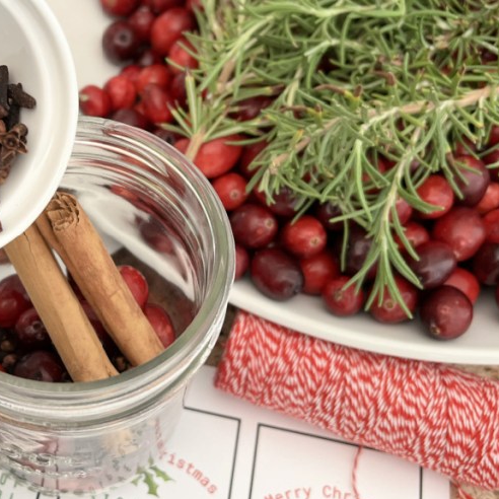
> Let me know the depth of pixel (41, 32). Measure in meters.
Around 0.269 metres
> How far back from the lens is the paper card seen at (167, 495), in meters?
Around 0.349 metres
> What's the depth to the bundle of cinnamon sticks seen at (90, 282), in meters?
Around 0.302 metres
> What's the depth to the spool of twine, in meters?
Around 0.342 metres
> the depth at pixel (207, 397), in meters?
Around 0.366 metres
